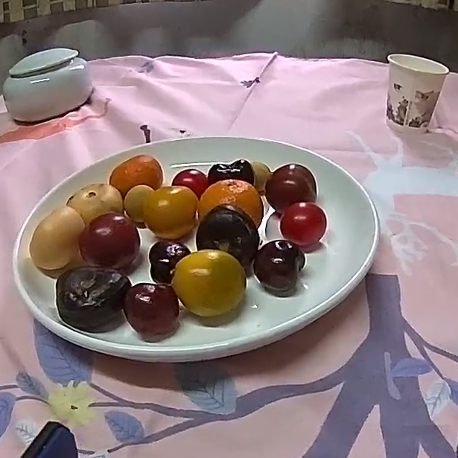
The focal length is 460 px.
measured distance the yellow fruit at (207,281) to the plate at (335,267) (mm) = 93
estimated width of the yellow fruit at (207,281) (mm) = 41
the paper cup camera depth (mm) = 445
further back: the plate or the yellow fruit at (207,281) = plate
